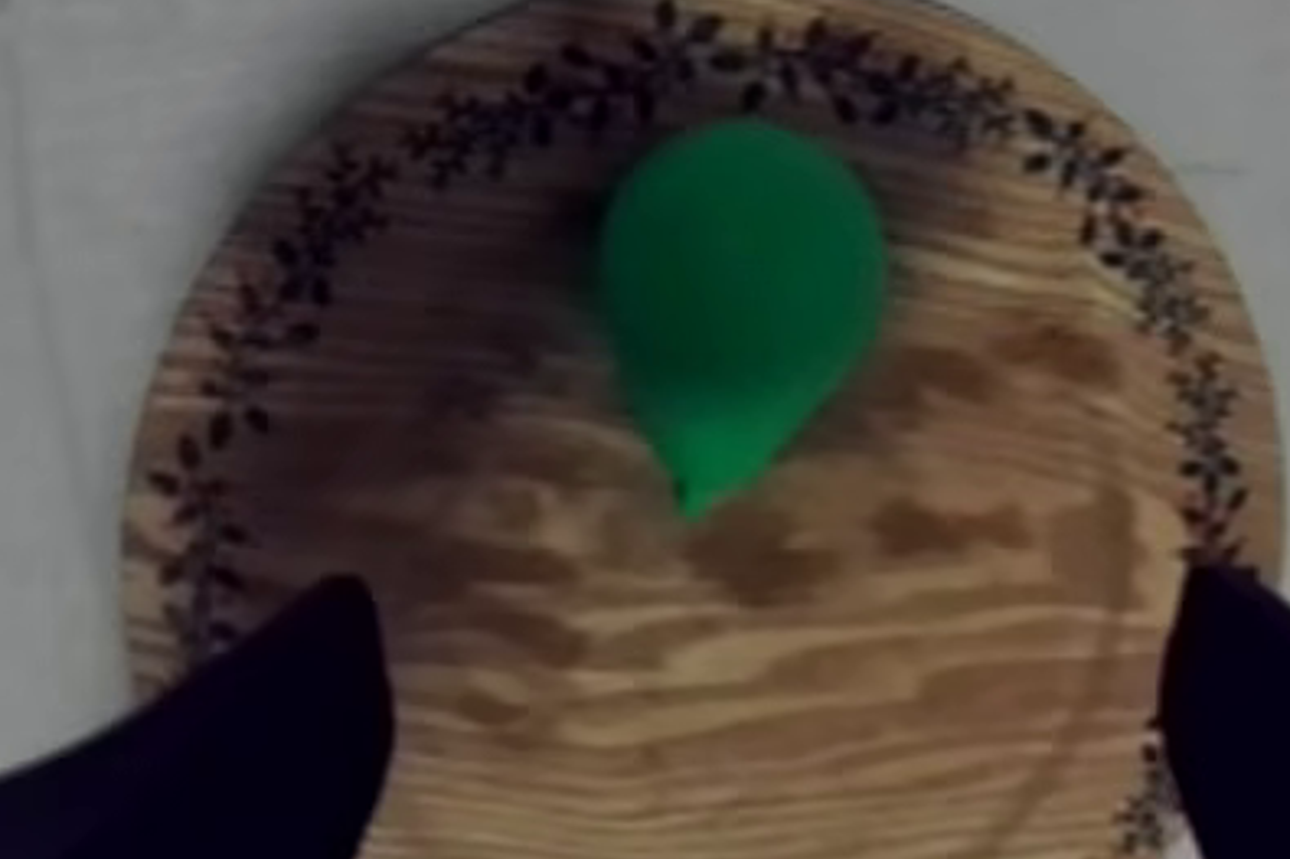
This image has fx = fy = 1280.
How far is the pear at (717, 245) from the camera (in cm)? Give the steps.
Actual span: about 6.3 cm
Edge pixels: (663, 146), (810, 416)
Span in the image = sqrt((810 - 663)^2 + (416 - 146)^2) = 307 px
Distance from the camera = focal length * actual span / span in the image = 1280 * 6.3 / 307 = 26.3 cm
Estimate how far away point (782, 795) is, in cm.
32.3
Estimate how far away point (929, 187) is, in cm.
30.9
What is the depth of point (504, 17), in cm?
27.5
